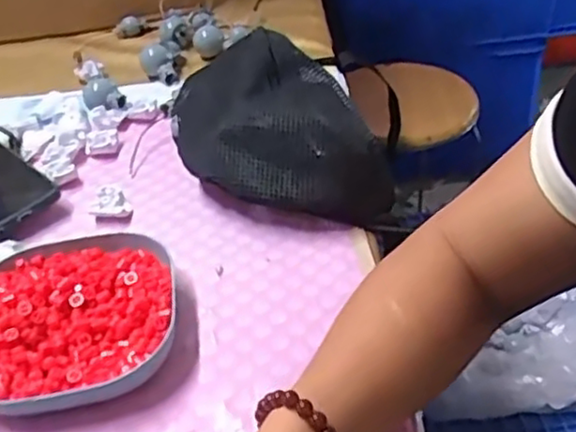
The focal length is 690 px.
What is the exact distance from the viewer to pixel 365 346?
13.85 inches

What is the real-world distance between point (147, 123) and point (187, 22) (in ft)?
0.687

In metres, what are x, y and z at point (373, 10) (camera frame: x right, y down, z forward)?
(0.199, -0.477, 1.593)

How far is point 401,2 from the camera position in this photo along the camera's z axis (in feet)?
5.325

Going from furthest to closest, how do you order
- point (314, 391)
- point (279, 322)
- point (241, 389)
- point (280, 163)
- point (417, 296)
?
point (280, 163), point (279, 322), point (241, 389), point (417, 296), point (314, 391)

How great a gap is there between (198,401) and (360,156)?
22.3cm

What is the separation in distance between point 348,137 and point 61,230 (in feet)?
0.834

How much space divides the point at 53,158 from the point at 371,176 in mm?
312

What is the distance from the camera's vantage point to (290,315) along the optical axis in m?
0.474

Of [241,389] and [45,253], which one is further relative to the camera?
[45,253]

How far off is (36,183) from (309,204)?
0.250 metres

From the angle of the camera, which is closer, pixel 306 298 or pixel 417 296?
pixel 417 296

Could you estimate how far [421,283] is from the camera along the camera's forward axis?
1.229ft

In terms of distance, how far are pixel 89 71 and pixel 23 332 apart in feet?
1.427

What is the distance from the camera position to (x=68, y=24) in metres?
1.133

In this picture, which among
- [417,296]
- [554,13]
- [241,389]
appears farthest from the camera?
[554,13]

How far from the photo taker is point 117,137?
2.219 ft

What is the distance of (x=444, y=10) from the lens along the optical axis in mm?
1684

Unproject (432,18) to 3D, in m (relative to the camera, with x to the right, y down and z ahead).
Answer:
(0.349, -0.480, 1.666)

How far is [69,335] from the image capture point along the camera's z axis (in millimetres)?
456

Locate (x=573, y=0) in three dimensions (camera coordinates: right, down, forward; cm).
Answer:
(74.2, -56.1, 179.2)

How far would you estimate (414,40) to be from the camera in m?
1.653

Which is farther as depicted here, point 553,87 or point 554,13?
point 553,87
